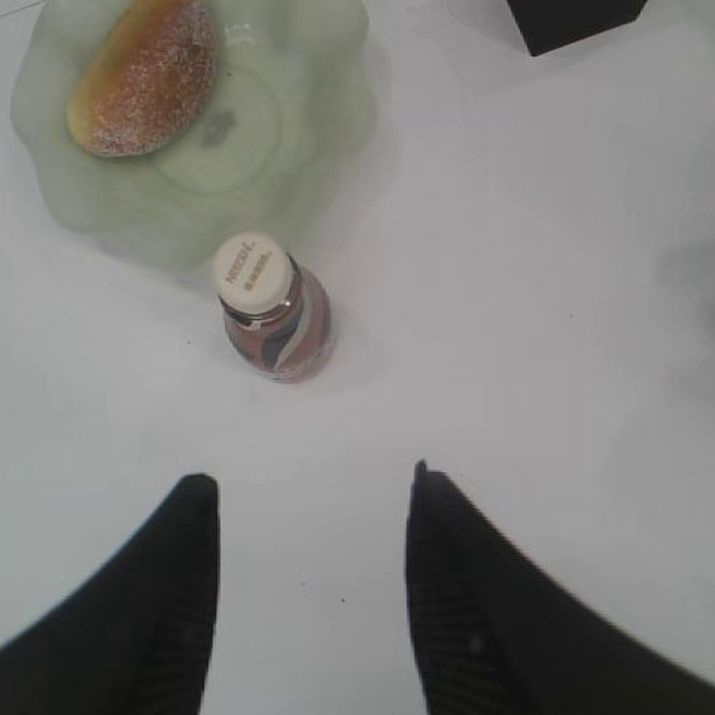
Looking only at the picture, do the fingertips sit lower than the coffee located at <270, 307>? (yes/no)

Yes

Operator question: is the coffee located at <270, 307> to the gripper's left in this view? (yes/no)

Yes

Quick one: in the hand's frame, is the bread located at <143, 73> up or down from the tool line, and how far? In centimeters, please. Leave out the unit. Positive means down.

-6.0

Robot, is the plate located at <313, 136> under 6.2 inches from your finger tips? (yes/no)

No

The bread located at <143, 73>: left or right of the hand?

left

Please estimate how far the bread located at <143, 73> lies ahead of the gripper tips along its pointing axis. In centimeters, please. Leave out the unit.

35.2

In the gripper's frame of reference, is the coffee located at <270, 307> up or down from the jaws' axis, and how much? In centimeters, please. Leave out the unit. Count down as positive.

2.5

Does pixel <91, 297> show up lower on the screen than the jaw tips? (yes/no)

No

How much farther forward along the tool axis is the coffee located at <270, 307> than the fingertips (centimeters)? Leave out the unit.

18.4

